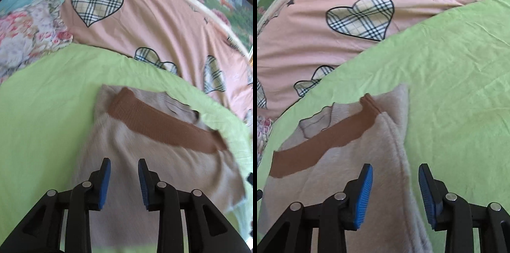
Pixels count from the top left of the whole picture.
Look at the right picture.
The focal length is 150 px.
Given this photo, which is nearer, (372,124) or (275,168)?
(372,124)

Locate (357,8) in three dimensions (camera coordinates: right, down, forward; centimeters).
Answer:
(-8.1, -34.0, 34.4)

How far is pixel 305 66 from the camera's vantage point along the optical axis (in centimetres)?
46.8

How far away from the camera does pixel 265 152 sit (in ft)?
1.811

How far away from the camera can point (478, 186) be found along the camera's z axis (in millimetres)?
114

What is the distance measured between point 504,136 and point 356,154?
0.190 m

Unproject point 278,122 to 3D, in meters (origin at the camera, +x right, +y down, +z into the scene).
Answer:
(-0.484, -0.020, 0.583)

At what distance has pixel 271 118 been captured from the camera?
2.073 feet

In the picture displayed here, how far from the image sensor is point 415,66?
0.297m

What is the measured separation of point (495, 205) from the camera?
0.059 meters

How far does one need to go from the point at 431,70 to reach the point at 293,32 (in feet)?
1.497

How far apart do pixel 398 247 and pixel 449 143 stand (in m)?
0.122

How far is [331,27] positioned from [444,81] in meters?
0.387

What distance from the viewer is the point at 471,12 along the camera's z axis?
28.6 cm

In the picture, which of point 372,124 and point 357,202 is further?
point 372,124

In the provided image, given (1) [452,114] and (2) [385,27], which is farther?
(2) [385,27]

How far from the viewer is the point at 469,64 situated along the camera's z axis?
8.46 inches
